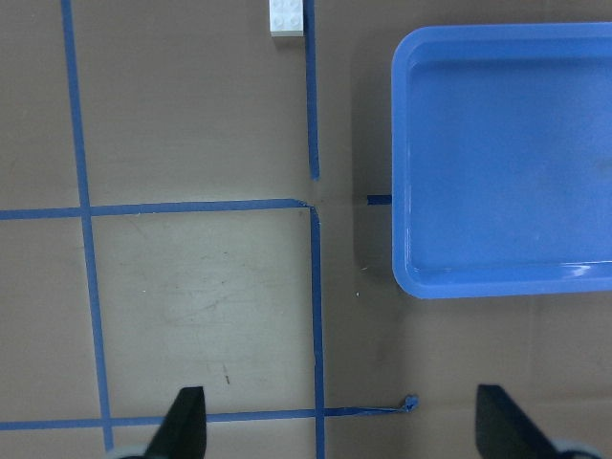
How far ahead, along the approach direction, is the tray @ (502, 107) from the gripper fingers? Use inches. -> I'd say 12.4in.
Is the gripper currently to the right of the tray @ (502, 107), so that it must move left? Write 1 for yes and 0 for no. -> 0
